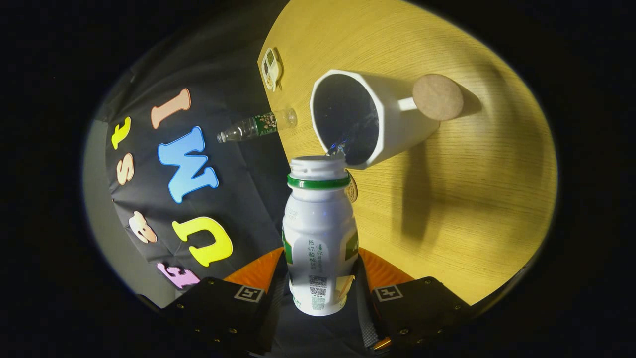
- quick check: point 210,162 or point 231,133 closer to cam?
- point 231,133
- What distance separates point 292,117 from the camera in centimeters?
- 39.1 centimeters
- Give me the depth of point 239,144. Answer in centimeters.
- 66.8 centimeters
- depth from camera for point 426,168
Answer in centimeters.
- 17.9 centimeters
- i need the depth for point 441,276
Answer in centimeters.
- 21.3 centimeters
- Distance of point 327,171 from the lens in centimeters?
- 8.9 centimeters
